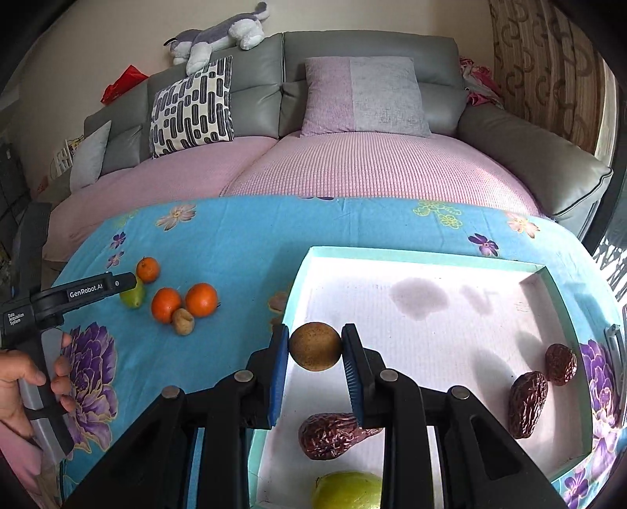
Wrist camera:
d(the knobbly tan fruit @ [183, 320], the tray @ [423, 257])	24.7cm
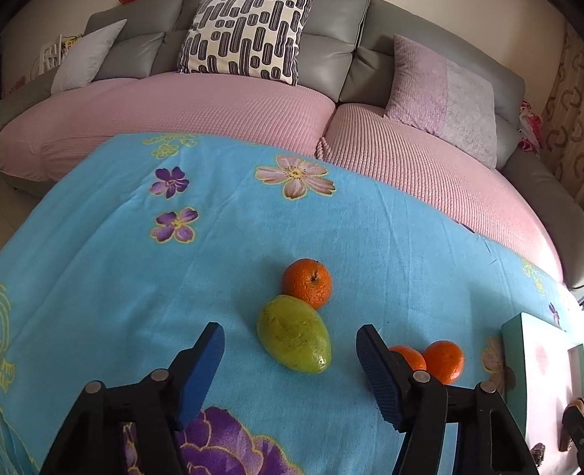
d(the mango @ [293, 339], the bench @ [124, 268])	13.7cm
